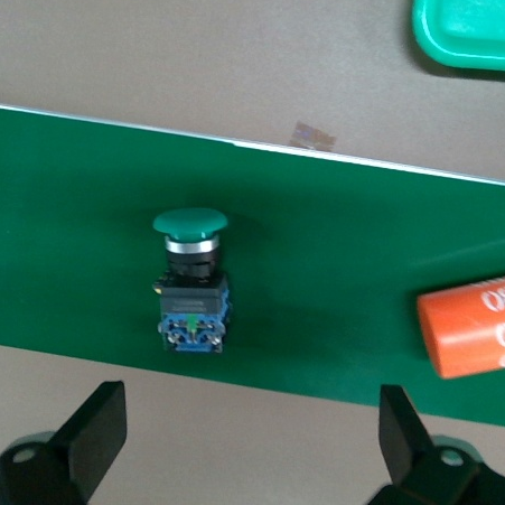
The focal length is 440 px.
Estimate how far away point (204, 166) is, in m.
0.241
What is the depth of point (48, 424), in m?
0.368
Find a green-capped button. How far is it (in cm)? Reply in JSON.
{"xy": [188, 225], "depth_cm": 23.1}
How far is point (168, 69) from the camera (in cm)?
29.6
